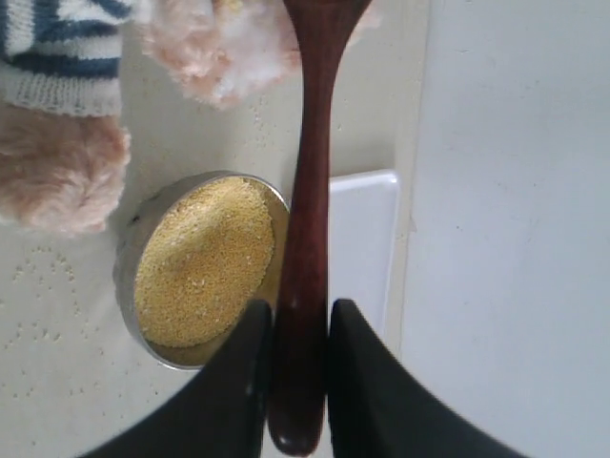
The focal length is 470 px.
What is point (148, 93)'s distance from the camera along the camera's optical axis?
0.324m

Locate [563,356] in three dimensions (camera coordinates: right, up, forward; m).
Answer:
(0.292, -0.165, 0.532)

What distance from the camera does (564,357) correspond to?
531mm

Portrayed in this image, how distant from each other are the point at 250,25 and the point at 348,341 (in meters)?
0.133

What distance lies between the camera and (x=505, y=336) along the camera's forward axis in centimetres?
57.9

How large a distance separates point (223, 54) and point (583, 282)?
475 mm

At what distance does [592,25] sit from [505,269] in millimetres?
273

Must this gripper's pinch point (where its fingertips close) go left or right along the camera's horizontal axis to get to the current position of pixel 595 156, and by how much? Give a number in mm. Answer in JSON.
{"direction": "right", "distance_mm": 290}

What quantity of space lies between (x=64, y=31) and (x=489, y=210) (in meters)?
0.507

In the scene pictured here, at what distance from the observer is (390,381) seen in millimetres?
81

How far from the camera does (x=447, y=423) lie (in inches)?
2.69

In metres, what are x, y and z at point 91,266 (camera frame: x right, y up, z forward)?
(-0.144, -0.039, 0.321)

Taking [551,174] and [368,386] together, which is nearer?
[368,386]

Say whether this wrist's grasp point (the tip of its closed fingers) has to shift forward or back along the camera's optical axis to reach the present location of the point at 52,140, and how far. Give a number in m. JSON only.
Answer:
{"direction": "forward", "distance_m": 0.041}

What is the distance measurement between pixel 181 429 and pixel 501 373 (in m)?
0.616

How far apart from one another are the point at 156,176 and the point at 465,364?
1.601 ft

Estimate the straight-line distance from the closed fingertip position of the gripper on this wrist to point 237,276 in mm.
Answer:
255

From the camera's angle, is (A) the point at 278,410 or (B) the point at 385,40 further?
(B) the point at 385,40

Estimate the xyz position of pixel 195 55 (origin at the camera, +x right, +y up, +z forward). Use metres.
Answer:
(-0.045, 0.063, 0.196)

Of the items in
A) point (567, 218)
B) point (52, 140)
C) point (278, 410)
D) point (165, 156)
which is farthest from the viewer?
point (567, 218)

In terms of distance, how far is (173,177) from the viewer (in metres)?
0.352

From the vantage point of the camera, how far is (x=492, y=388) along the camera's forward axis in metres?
0.607

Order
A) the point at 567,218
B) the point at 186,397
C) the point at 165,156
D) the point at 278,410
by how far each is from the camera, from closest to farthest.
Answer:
the point at 186,397 → the point at 278,410 → the point at 165,156 → the point at 567,218

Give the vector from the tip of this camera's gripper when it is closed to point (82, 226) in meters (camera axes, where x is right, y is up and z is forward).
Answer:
(-0.081, 0.025, 0.055)

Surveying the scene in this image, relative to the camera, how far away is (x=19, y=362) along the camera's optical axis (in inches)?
11.83

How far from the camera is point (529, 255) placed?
538mm
